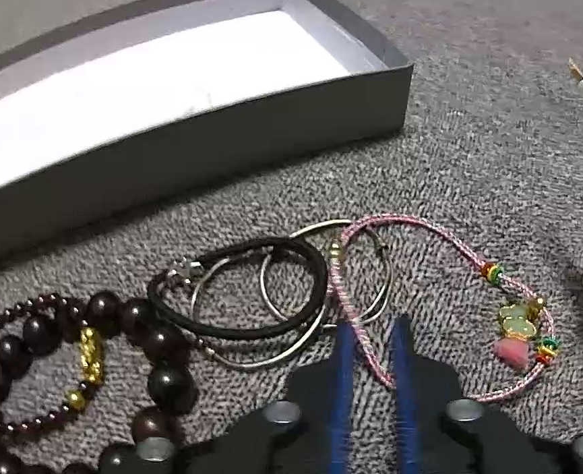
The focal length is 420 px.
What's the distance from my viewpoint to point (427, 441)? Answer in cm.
I'd say 7.1 cm.

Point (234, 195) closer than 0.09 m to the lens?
no

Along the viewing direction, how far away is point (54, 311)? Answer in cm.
Roughly 13.2 cm.

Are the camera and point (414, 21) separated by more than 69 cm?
no

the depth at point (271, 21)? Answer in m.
Approximately 0.290 m.

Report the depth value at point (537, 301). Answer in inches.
Around 5.0 in.

